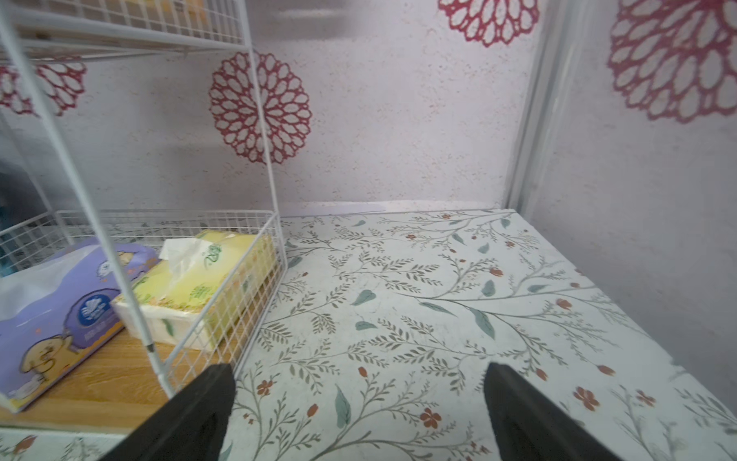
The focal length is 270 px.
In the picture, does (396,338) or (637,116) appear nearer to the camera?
(396,338)

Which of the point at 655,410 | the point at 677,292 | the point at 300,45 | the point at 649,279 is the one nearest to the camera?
the point at 655,410

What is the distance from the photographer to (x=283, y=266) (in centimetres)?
36.5

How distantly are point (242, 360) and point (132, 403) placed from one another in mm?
91

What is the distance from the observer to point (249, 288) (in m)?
0.277

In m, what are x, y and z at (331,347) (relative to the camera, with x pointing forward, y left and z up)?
(0.273, 0.037, -0.108)

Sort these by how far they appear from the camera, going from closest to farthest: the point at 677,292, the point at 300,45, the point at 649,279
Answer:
the point at 677,292 → the point at 649,279 → the point at 300,45

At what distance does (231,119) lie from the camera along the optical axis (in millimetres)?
464

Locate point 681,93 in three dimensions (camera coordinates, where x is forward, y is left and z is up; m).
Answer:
(0.272, -0.301, 0.123)

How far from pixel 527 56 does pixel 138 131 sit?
2.168ft

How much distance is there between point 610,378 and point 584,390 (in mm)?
31

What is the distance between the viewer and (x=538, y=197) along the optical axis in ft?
1.618

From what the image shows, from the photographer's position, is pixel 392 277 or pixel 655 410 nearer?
pixel 655 410

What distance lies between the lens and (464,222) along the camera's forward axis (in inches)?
18.39

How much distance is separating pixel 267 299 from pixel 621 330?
0.374 metres

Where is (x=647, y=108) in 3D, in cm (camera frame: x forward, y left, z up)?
(30.4, -30.0, 12.3)

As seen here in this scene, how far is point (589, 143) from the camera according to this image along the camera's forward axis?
0.381 meters

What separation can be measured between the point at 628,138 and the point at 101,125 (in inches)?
30.25

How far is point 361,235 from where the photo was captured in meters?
0.442

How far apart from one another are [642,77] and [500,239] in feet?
0.746

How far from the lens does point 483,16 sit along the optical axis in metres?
0.415

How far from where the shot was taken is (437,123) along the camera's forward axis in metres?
0.483
